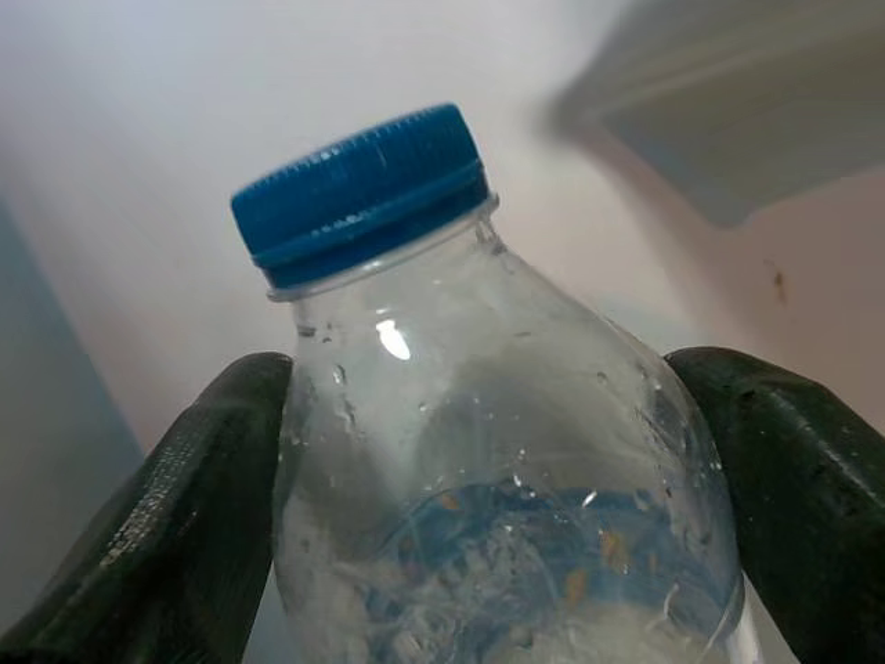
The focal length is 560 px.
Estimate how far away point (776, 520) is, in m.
0.07
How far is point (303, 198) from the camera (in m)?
0.06
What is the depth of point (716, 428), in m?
0.08
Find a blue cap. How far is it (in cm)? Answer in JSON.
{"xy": [361, 180], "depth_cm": 6.1}
